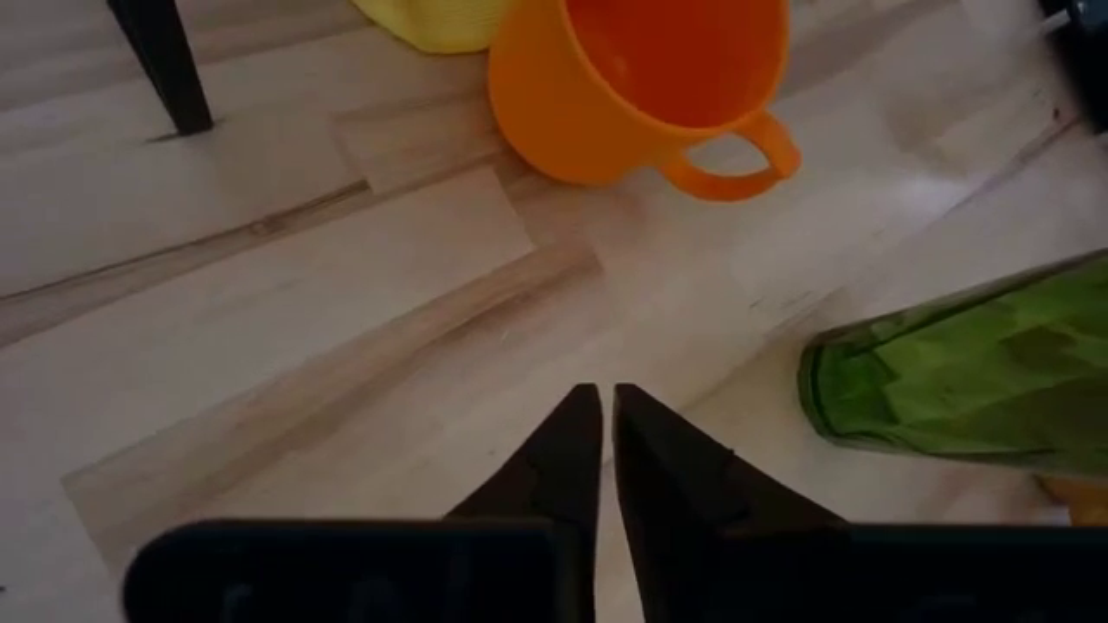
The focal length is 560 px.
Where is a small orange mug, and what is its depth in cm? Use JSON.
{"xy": [629, 78], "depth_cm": 25.5}
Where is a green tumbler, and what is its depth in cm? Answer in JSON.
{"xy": [963, 379], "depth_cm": 21.1}
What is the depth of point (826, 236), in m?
0.32
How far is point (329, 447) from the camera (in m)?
0.20
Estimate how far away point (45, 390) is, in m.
0.17
